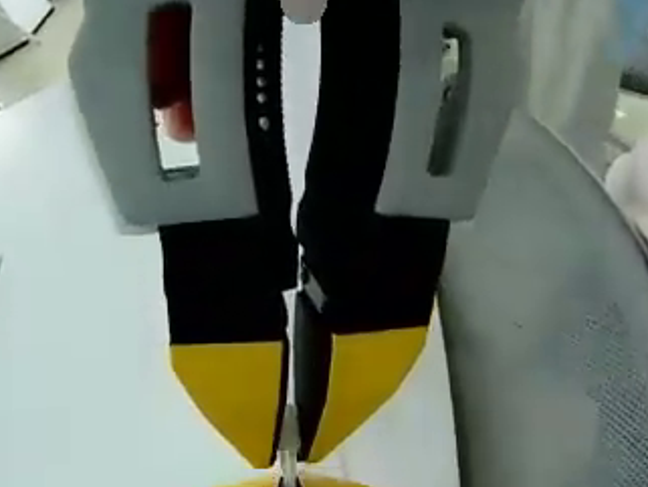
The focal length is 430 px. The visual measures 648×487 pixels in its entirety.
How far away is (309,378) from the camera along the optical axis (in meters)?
0.09

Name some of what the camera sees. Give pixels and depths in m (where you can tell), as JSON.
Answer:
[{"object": "white worktop", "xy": [31, 397], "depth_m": 0.372}, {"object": "clear plastic zip bag", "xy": [287, 441]}]

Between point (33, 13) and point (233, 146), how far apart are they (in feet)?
14.74

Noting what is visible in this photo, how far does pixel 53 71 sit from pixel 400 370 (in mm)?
3182

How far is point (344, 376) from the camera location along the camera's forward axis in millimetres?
84

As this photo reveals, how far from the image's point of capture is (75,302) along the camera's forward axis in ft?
1.42

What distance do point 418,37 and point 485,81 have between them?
0.01 m

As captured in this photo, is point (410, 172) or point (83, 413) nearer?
point (410, 172)

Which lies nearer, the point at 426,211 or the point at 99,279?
the point at 426,211

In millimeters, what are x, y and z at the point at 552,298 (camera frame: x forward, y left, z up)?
(283, -170, -37)

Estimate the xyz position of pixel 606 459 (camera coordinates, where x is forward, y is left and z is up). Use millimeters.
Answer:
(216, -197, -140)

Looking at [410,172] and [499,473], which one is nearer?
[410,172]

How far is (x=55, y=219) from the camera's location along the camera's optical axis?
20.12 inches

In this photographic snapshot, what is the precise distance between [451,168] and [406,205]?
11 mm

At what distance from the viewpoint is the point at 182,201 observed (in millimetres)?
63

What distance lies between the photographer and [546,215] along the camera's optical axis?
288 mm

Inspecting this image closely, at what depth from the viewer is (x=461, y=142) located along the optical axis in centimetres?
7.1

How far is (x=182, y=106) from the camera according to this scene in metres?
0.06
